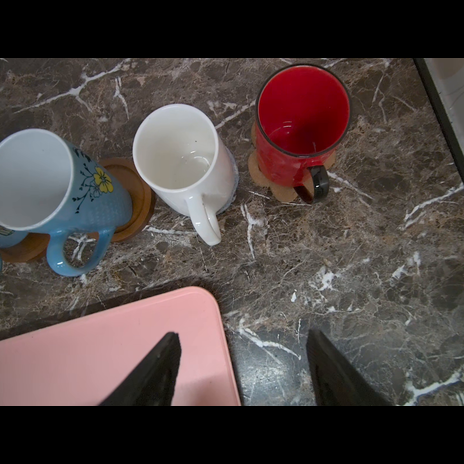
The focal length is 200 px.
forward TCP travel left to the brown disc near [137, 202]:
191 millimetres.
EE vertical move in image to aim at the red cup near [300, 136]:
Up.
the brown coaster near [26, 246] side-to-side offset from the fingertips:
Left by 292 millimetres.
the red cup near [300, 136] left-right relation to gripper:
Right.
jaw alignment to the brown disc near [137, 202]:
Left by 140 millimetres, then up by 1 millimetre.
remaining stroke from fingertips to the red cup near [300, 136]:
216 millimetres.
